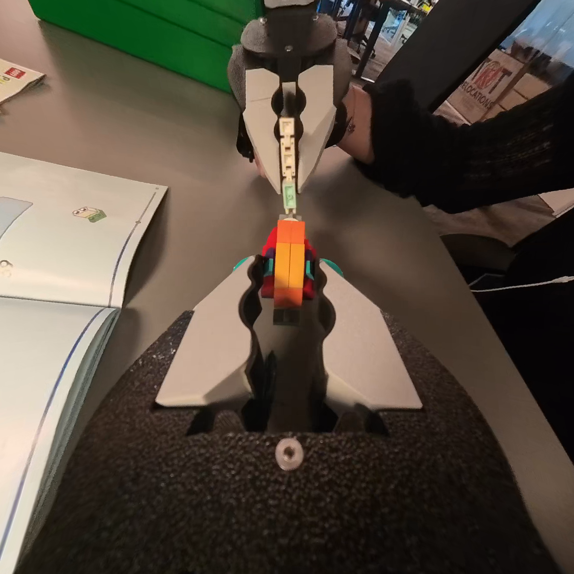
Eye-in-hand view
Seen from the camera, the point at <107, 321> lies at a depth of 134 mm.
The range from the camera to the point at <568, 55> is 2761 mm.
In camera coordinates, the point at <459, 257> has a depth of 457 mm.
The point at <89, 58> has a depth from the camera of 292 mm.
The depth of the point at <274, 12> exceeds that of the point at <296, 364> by 29 mm.
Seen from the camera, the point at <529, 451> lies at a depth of 177 mm.
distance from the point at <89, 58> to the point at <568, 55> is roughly 4877 mm
